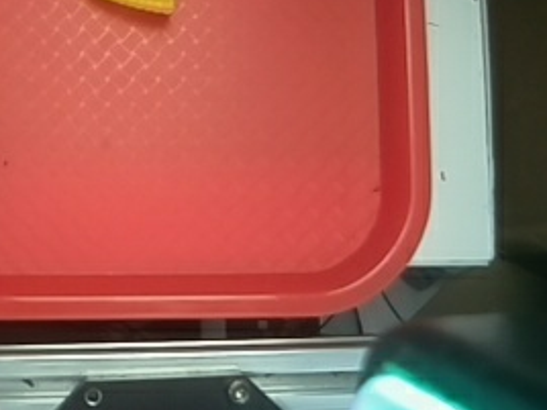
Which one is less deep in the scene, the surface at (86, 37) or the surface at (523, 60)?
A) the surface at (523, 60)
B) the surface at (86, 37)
B)
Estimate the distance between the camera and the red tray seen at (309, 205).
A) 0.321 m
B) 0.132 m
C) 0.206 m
A)
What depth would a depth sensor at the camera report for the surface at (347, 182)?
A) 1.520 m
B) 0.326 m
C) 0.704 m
B)
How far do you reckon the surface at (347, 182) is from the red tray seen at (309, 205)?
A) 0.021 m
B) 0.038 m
A)
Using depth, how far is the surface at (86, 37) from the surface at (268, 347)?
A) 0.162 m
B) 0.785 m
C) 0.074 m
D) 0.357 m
A)
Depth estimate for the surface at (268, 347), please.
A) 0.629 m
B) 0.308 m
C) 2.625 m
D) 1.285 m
B)
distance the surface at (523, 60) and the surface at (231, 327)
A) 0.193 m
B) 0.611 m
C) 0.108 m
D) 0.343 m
A)
